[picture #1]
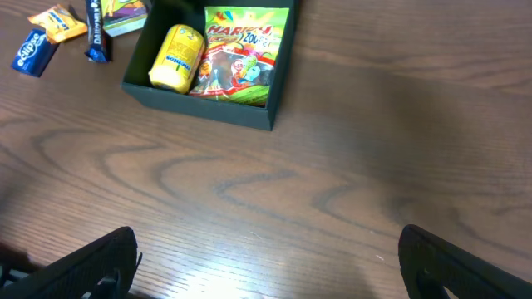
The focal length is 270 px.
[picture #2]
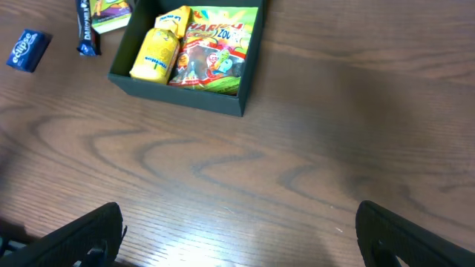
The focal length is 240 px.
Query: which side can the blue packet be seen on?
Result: left
